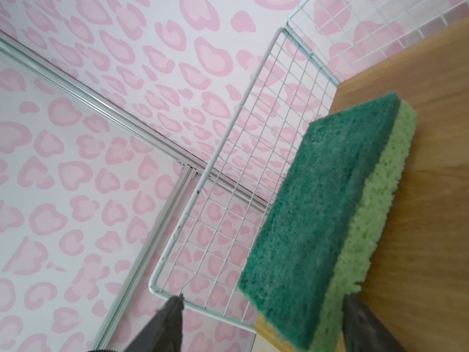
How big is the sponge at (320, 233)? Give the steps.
Physical size ≈ 11.5 cm
Endpoints: (279, 332), (376, 99)
Size in the image = √((376 - 279)² + (332 - 99)²) = 252 px
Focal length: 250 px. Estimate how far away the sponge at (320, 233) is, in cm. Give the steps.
Depth = focal length × physical size / size in the image = 250 × 11.5 / 252 = 11.4 cm
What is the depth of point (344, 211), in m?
0.107
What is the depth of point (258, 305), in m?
0.121
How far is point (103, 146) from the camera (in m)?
0.678
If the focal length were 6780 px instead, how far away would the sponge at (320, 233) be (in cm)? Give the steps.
Depth = focal length × physical size / size in the image = 6780 × 11.5 / 252 = 309.4 cm
